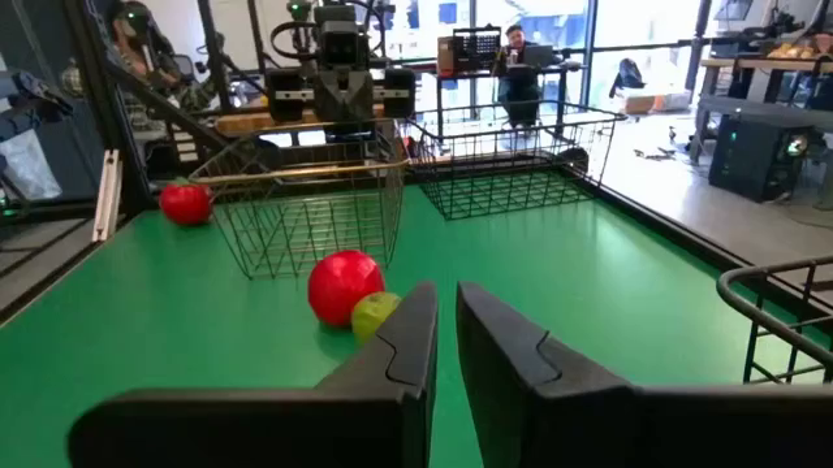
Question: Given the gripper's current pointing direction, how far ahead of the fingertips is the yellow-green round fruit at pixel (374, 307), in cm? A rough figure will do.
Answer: The yellow-green round fruit at pixel (374, 307) is 21 centimetres ahead.

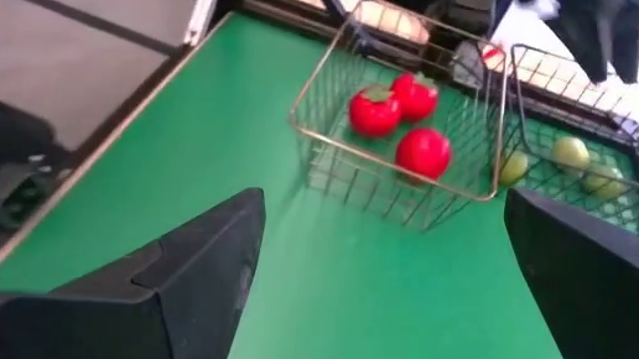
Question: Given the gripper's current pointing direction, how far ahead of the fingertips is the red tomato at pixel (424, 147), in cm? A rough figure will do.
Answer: The red tomato at pixel (424, 147) is 40 centimetres ahead.

